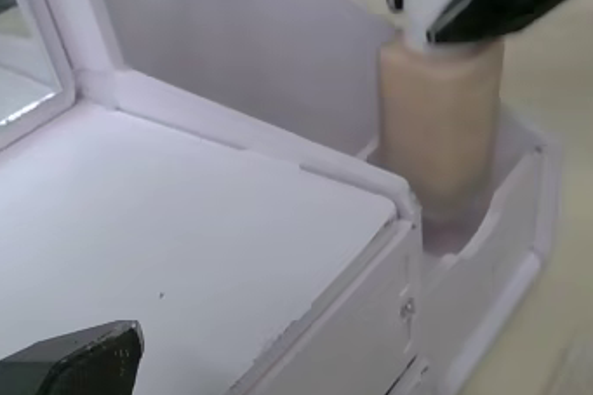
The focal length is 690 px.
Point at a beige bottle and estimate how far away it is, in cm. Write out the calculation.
Location: (446, 117)
Edge pixels: (379, 54), (501, 54)
Size in the image = 501 - 379 = 122 px
Real size ~ 4.1 cm
Depth = focal length * real size / size in the image = 690 * 4.1 / 122 = 23.2 cm
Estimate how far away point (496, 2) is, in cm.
20.8
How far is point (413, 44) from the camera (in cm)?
23.1
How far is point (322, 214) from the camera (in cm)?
17.4
